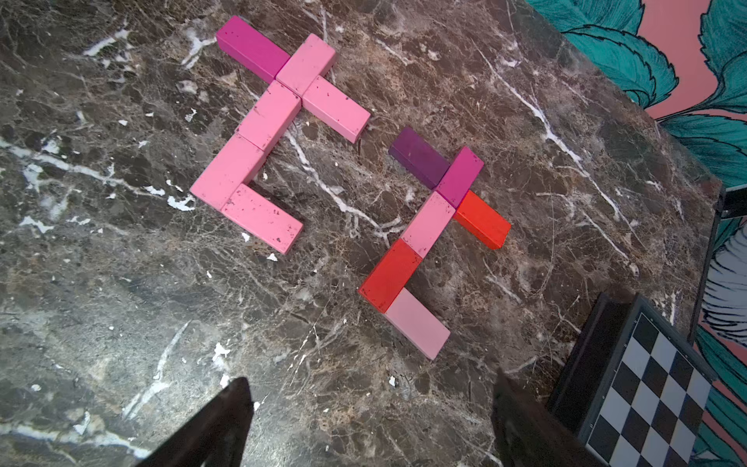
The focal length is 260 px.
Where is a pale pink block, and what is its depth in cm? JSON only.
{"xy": [268, 222], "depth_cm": 22.2}
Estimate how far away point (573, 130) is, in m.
0.34
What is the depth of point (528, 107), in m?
0.33
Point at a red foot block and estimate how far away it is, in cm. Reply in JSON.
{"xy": [385, 283], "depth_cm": 23.8}
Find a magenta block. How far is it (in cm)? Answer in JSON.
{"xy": [242, 43], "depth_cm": 24.0}
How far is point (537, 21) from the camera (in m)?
0.36
